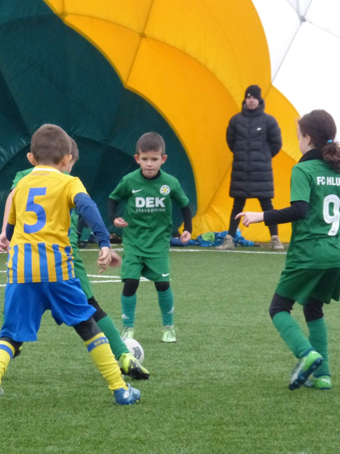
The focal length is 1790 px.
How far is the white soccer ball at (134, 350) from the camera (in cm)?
993.7
